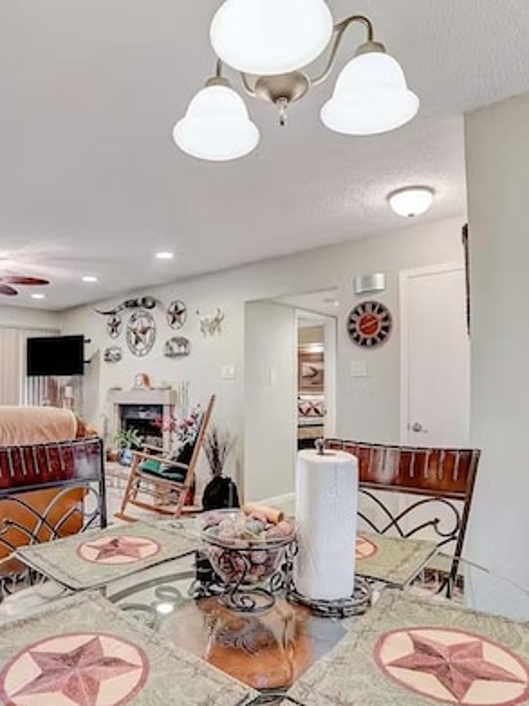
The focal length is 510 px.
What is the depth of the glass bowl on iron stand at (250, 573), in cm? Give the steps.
Edges: (200, 546), (292, 546)
True size ≈ 19.2 cm
Size in pixels = 292 - 200 = 92 px
Depth = focal length × true size / size in pixels = 510 × 19.2 / 92 = 106.4 cm
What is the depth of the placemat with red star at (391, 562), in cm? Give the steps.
Edges: (356, 543), (435, 555)
True size ≈ 21.8 cm
Size in pixels = √((435 - 356)² + (555 - 543)²) = 80 px
Depth = focal length × true size / size in pixels = 510 × 21.8 / 80 = 139.0 cm
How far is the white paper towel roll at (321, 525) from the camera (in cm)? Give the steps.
Edges: (327, 450), (324, 601)
True size ≈ 31.4 cm
Size in pixels = √((327 - 324)² + (601 - 450)²) = 151 px
Depth = focal length × true size / size in pixels = 510 × 31.4 / 151 = 106.1 cm
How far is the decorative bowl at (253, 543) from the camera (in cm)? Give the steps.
Edges: (200, 544), (294, 544)
True size ≈ 19.3 cm
Size in pixels = 294 - 200 = 94 px
Depth = focal length × true size / size in pixels = 510 × 19.3 / 94 = 104.7 cm
